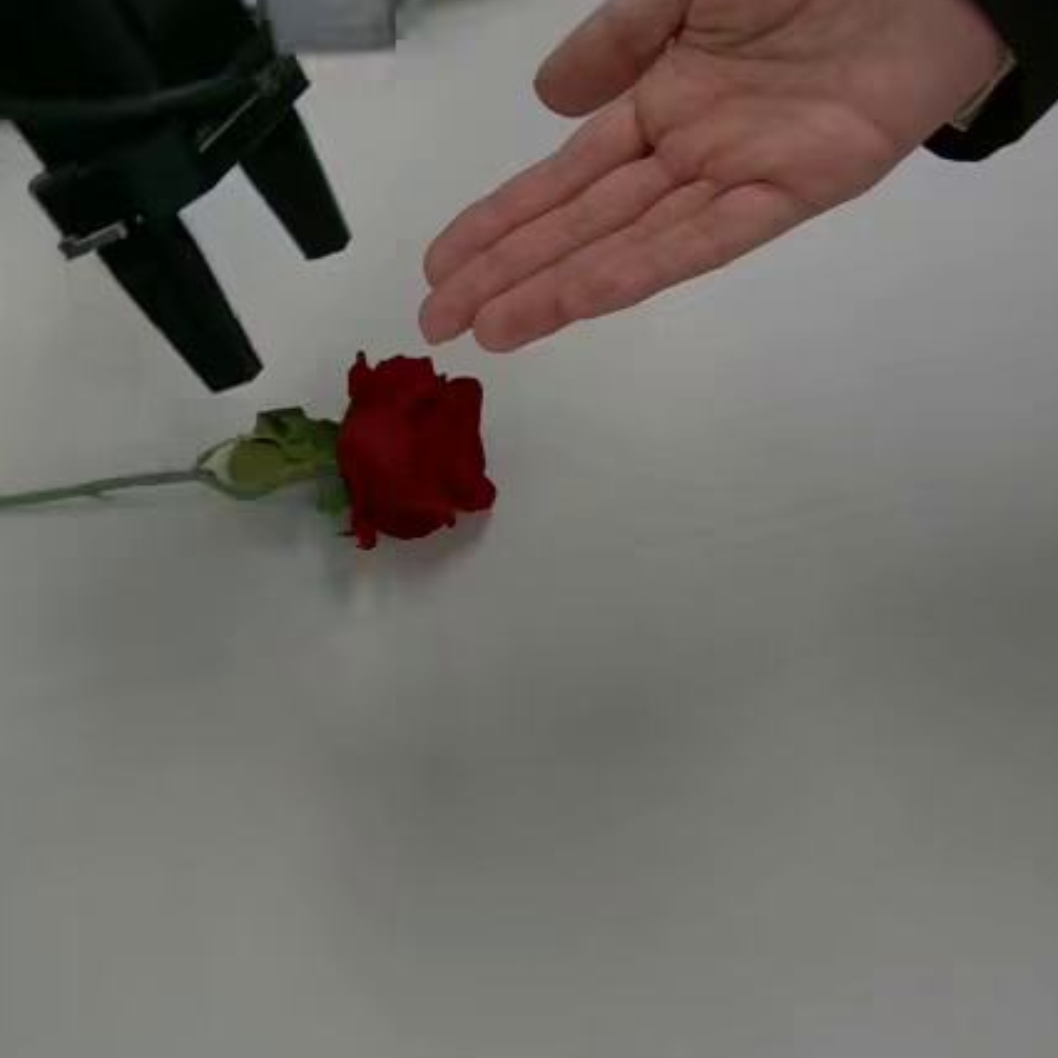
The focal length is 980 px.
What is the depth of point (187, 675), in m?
0.448
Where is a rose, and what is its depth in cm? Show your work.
Location: (404, 446)
Edges: (401, 357), (423, 534)
Apparent size = √((423 − 401)² + (534 − 357)²) = 178 px
True size ≈ 8.3 cm
Depth = focal length × true size ÷ apparent size = 980 × 8.3 ÷ 178 = 45.7 cm
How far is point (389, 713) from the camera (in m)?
0.428
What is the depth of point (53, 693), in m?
0.453
